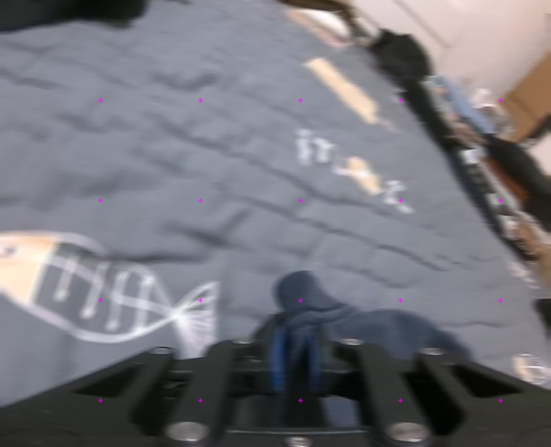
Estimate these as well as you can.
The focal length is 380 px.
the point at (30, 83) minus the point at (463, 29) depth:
-134.9 centimetres
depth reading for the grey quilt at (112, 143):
22.7 centimetres
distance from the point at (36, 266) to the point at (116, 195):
7.1 centimetres
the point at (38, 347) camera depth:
12.3 centimetres
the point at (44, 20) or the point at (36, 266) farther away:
the point at (44, 20)
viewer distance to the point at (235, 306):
20.9 centimetres
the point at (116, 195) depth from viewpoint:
20.3 centimetres
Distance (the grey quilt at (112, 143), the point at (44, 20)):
16.8 centimetres
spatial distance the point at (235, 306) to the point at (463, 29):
195.7 centimetres
